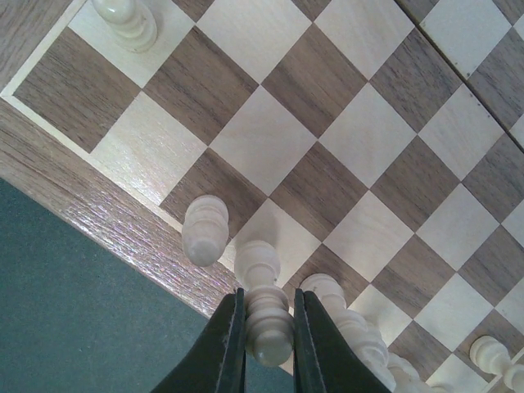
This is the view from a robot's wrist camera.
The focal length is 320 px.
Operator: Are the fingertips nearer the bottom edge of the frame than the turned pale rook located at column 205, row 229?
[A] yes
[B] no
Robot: [A] yes
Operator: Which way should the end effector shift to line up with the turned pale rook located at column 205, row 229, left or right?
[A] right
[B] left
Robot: [B] left
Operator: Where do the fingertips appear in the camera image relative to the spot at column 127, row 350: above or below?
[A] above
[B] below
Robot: [A] above
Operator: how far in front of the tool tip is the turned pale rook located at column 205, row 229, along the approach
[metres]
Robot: 0.005 metres
